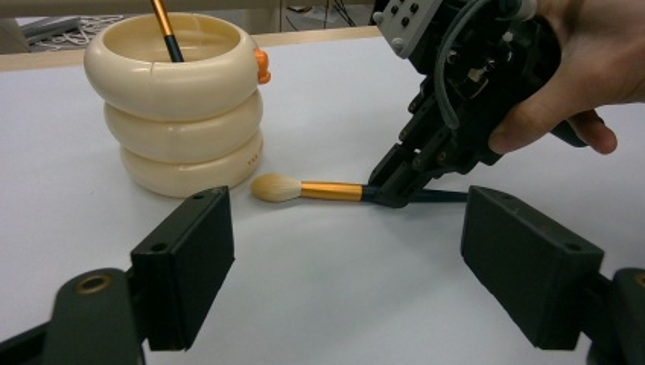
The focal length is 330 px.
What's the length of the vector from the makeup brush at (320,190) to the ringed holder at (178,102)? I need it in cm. 11.3
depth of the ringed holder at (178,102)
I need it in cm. 18.1
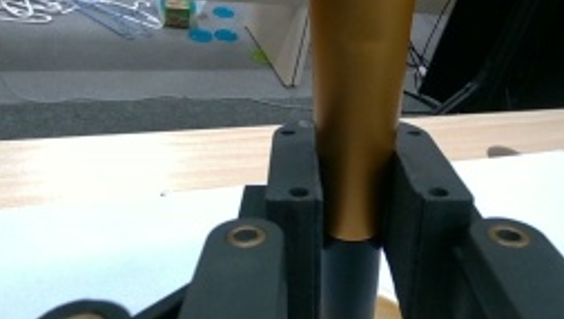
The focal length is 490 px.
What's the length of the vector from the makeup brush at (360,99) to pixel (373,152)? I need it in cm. 1.1
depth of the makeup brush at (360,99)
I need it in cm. 8.3
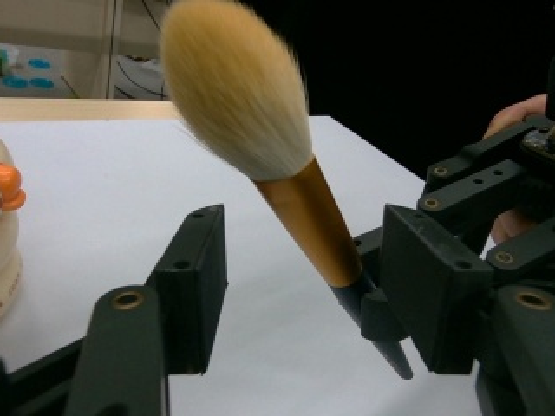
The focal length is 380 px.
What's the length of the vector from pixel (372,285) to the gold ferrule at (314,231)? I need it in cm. 3.8
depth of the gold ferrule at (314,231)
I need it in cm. 9.3
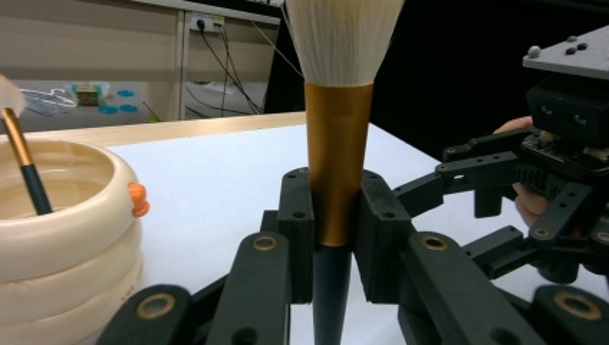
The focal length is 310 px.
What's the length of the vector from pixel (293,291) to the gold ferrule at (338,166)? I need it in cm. 3.5
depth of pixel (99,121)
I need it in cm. 176.9
